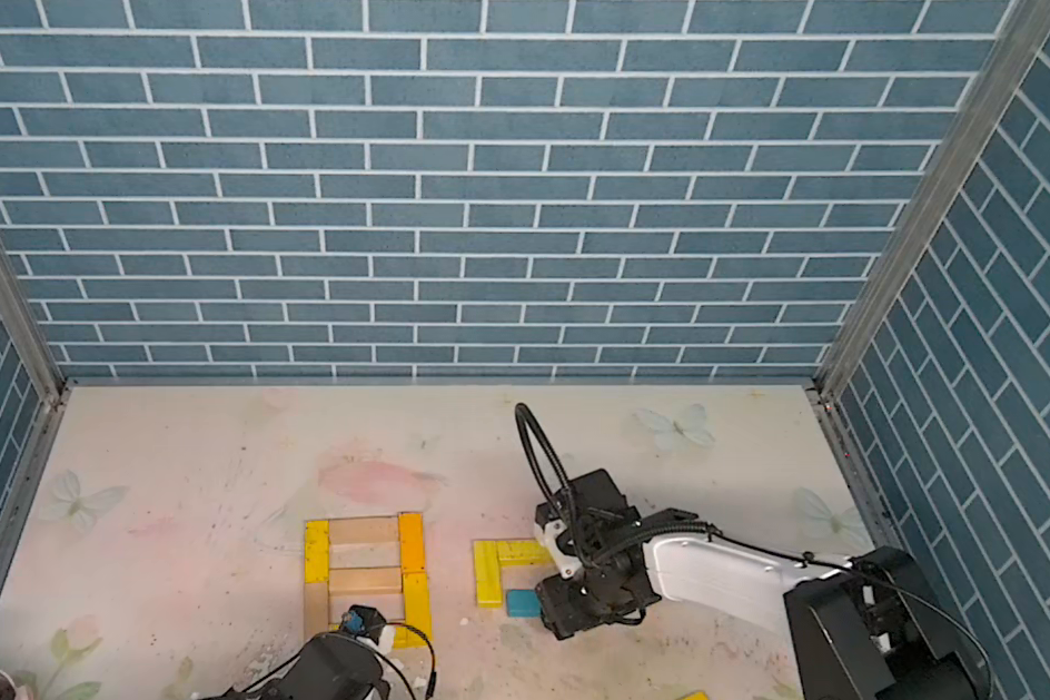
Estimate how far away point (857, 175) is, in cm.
101.5
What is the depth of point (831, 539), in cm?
107.7
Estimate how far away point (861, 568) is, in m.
0.55
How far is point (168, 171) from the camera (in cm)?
100.3
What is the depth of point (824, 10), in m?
0.86
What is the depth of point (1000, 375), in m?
0.92
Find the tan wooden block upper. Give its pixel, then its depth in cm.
(344, 531), 105.6 cm
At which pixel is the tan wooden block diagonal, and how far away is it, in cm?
(340, 578), 101.1 cm
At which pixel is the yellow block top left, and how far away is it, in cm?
(317, 534), 104.4 cm
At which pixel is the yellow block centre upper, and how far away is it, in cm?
(417, 595), 99.4 cm
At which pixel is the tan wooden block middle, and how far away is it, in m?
(318, 601), 0.989 m
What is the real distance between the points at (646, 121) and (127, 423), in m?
0.81
